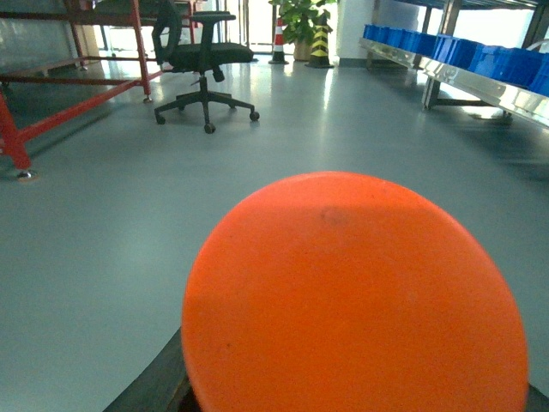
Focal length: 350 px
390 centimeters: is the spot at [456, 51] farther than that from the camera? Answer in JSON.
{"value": false}

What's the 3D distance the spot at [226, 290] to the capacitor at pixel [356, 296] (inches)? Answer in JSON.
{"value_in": 1.0}

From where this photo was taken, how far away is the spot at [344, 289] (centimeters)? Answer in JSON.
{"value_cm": 6.9}

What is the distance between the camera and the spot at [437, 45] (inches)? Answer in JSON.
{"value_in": 87.5}

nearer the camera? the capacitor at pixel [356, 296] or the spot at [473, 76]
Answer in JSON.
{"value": "capacitor at pixel [356, 296]"}

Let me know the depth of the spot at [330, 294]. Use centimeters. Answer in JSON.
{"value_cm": 6.8}

